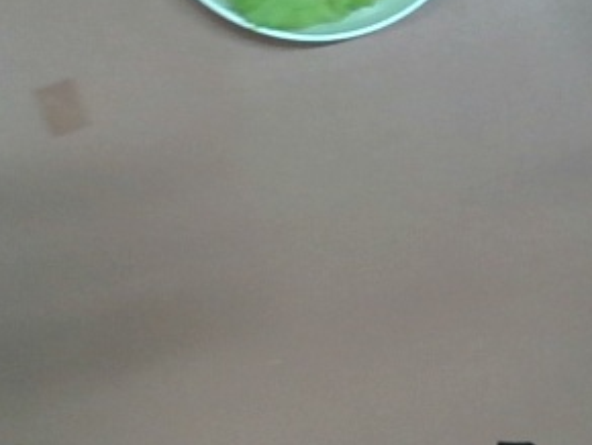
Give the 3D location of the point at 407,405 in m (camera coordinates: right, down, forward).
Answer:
(0.072, 0.117, 0.518)

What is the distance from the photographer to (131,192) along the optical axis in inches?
18.69

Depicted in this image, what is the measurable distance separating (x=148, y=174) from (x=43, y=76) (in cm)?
8.2

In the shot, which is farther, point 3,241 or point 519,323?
point 519,323

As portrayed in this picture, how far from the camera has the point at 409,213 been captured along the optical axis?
1.614 feet

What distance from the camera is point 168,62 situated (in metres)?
0.461

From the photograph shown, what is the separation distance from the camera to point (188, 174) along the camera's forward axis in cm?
47.6

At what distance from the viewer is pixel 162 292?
0.489m

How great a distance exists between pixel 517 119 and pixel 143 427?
0.302 m

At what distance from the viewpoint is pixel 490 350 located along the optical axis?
515 mm

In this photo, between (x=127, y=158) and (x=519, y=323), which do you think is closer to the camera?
(x=127, y=158)

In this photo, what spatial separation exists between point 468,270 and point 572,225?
73 mm

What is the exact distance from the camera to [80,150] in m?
0.467

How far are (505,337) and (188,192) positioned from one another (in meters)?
0.223

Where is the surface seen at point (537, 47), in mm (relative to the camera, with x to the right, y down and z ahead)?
(149, -108, 477)

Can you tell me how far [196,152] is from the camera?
1.552 ft

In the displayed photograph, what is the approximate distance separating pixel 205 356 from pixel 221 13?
0.690 feet

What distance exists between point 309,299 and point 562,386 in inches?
7.08

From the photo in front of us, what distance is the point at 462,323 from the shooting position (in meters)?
0.510

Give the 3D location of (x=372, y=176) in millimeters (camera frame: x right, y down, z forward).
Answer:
(47, -29, 485)
